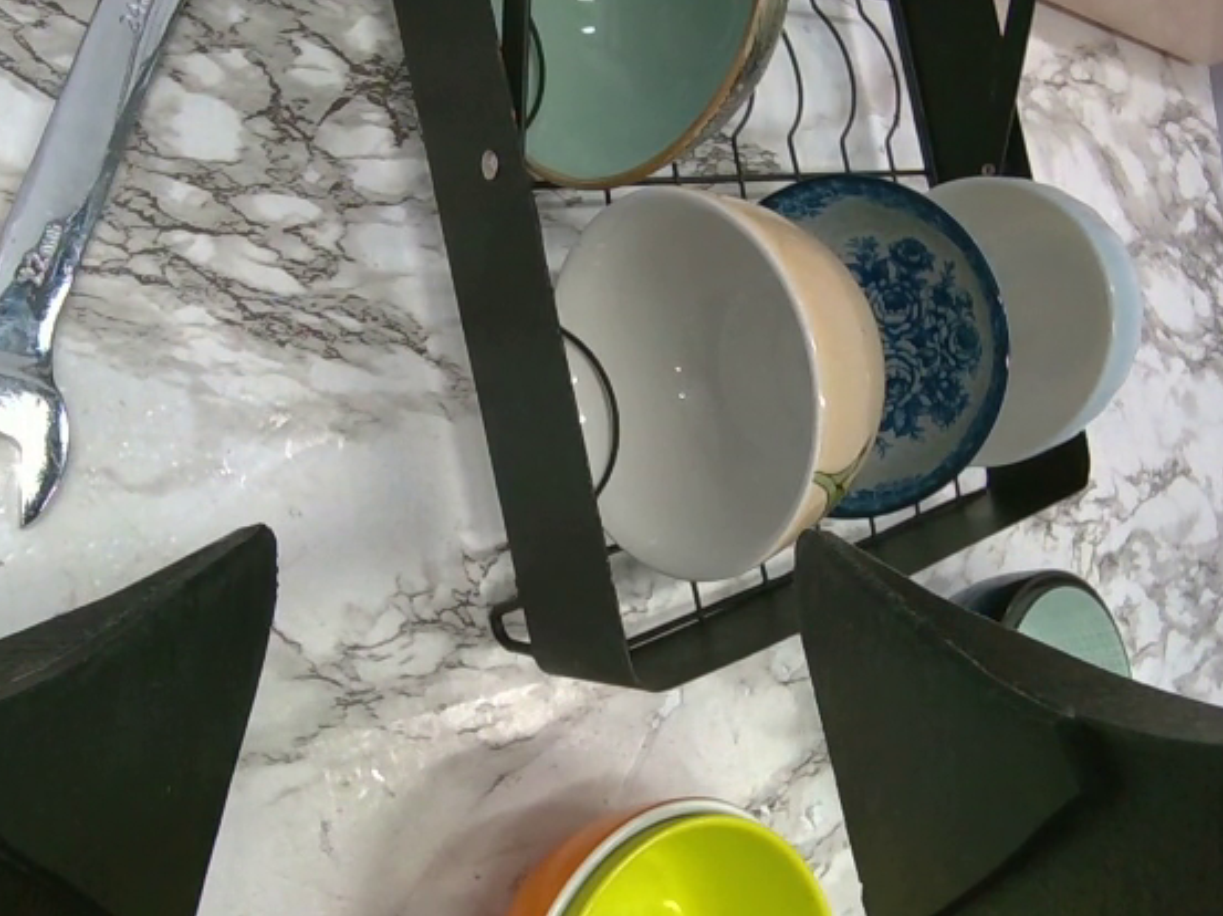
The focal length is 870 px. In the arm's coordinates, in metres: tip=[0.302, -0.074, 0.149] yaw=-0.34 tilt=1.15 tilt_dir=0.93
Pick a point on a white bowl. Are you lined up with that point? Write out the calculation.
White bowl: pixel (1064, 273)
Where the gripper would land if it went straight down: (300, 571)
Gap right in the picture: about 0.243 m
Gap up in the picture: about 0.113 m
Picture right, in the arm's axes = (cos(yaw), sin(yaw)) = (cos(-0.34), sin(-0.34)) = (0.943, -0.333)
Picture up, in the arm's axes = (-sin(yaw), cos(yaw)) = (0.333, 0.943)
Move = gap right * picture right + gap up * picture up = 0.243 * (0.943, -0.333) + 0.113 * (0.333, 0.943) = (0.267, 0.026) m
Goal = tip + move = (0.302, -0.074) + (0.267, 0.026) = (0.569, -0.048) m
Length of the move = sqrt(0.267^2 + 0.026^2) = 0.268 m
Lined up (within 0.02 m)? 0.268 >= 0.02, so no
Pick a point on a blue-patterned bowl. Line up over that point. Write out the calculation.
Blue-patterned bowl: pixel (923, 273)
Where the gripper would land if it went straight down: (300, 571)
Gap right in the picture: about 0.191 m
Gap up in the picture: about 0.108 m
Picture right, in the arm's axes = (cos(yaw), sin(yaw)) = (cos(-0.34), sin(-0.34)) = (0.943, -0.333)
Picture up, in the arm's axes = (-sin(yaw), cos(yaw)) = (0.333, 0.943)
Move = gap right * picture right + gap up * picture up = 0.191 * (0.943, -0.333) + 0.108 * (0.333, 0.943) = (0.216, 0.038) m
Goal = tip + move = (0.302, -0.074) + (0.216, 0.038) = (0.518, -0.036) m
Length of the move = sqrt(0.216^2 + 0.038^2) = 0.219 m
Lined up before moving (within 0.02 m)? 0.219 >= 0.02, so no
